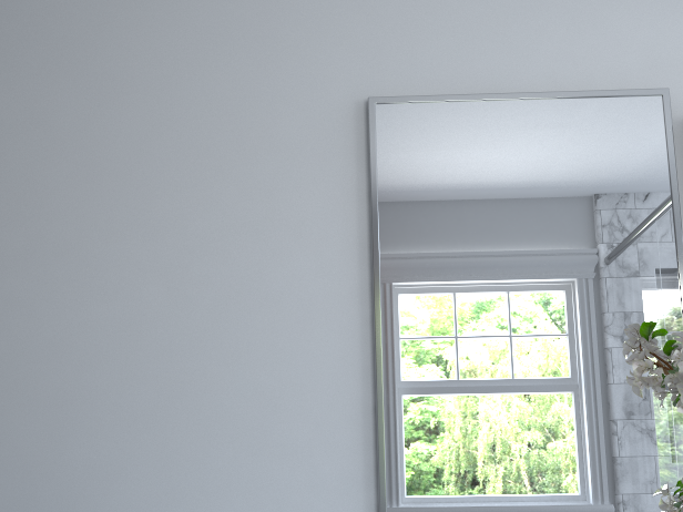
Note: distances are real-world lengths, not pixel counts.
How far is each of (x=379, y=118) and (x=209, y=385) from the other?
73cm

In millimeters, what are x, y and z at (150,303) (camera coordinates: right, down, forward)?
(-437, 108, 2232)

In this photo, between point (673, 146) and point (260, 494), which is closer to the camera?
point (260, 494)

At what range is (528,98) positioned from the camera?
232 cm

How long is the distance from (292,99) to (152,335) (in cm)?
65

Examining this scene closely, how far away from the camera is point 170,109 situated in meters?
2.35

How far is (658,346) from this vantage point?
217cm

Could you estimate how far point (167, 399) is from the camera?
2176 mm

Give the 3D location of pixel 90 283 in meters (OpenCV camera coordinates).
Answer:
(-0.58, 0.06, 2.24)

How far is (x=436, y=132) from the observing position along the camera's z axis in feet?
7.55

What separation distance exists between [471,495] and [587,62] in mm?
1050

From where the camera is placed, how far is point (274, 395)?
2178 mm

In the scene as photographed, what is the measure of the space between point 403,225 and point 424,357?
0.31 m

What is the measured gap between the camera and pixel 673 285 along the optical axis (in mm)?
2206

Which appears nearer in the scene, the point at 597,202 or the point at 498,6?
the point at 597,202

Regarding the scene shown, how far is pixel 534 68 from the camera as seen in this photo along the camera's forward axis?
7.76 ft

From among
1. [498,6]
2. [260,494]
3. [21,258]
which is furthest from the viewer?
[498,6]

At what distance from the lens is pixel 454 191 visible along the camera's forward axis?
2264mm

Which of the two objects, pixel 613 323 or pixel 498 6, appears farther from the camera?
pixel 498 6

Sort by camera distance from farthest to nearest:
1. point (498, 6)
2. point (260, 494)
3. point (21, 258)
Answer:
point (498, 6) > point (21, 258) > point (260, 494)

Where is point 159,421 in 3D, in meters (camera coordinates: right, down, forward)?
(-0.41, 0.37, 2.16)

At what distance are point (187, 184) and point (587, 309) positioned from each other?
3.13ft

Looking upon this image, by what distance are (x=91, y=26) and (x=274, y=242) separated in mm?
710
